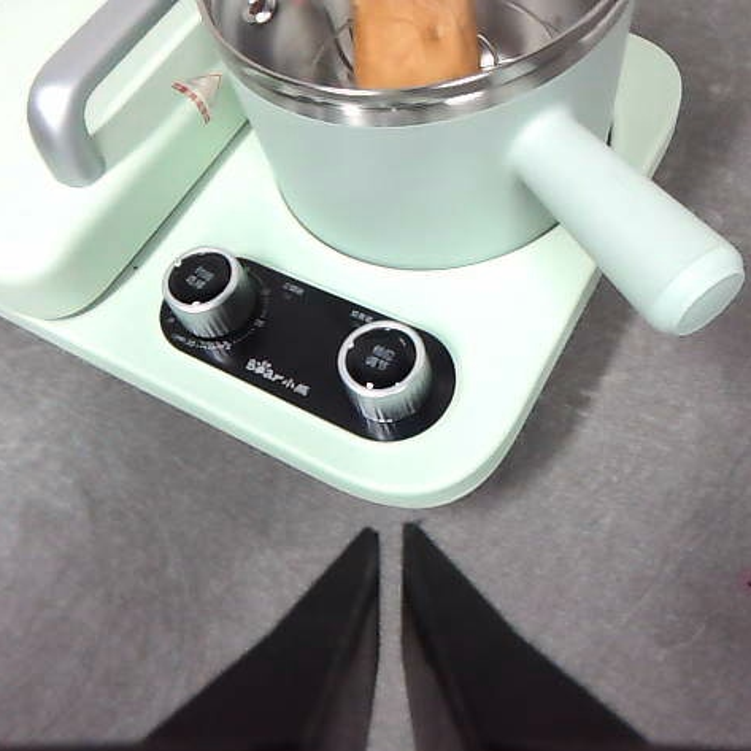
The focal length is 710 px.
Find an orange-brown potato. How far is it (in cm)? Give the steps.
Location: (415, 42)
Endpoints: (354, 44), (478, 44)
Size in pixels = 478 - 354 = 124 px
Actual size ≈ 4.7 cm
Depth = focal length · actual size / size in pixels = 710 · 4.7 / 124 = 26.9 cm
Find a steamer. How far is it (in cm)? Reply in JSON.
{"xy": [421, 159], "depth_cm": 24.4}
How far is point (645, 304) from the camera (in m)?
0.218
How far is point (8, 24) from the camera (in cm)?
37.1
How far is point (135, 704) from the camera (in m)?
0.293
